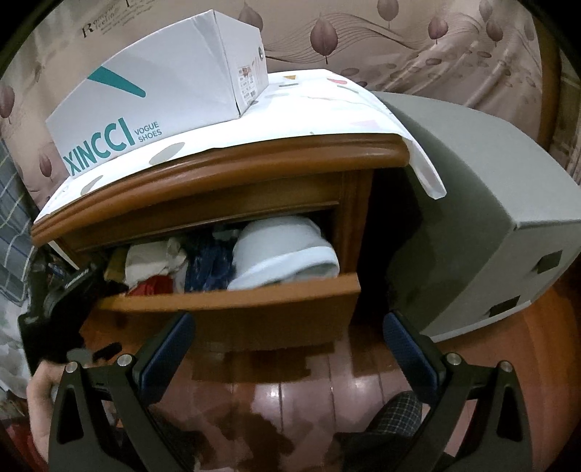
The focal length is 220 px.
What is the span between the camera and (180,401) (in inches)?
17.71

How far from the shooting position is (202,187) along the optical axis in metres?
0.146

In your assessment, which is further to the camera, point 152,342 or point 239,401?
point 239,401

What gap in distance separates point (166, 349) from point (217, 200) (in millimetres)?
147

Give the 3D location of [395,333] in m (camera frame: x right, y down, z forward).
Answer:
(0.050, 0.041, 0.091)

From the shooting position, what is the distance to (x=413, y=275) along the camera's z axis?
30.7 centimetres

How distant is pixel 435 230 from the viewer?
23.1 centimetres

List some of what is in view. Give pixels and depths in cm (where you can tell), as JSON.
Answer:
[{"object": "folded white garment", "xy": [287, 251]}, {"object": "grey box", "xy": [483, 203]}, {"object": "patterned cloth", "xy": [327, 105], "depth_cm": 17.3}, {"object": "cream cloth", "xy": [153, 260]}, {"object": "white shoe box", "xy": [156, 98], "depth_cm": 14.7}]

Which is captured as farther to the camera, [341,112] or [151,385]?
[341,112]

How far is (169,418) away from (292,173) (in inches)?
26.46

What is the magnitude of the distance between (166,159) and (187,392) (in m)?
0.596

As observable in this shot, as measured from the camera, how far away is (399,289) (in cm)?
36.2

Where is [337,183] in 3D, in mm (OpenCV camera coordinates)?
(43, -56, 193)

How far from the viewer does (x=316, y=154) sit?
0.137 m

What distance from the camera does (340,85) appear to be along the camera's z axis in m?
0.247

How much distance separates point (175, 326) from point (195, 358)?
557 millimetres

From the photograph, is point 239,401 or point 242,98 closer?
point 242,98

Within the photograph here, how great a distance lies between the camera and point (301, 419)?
404mm
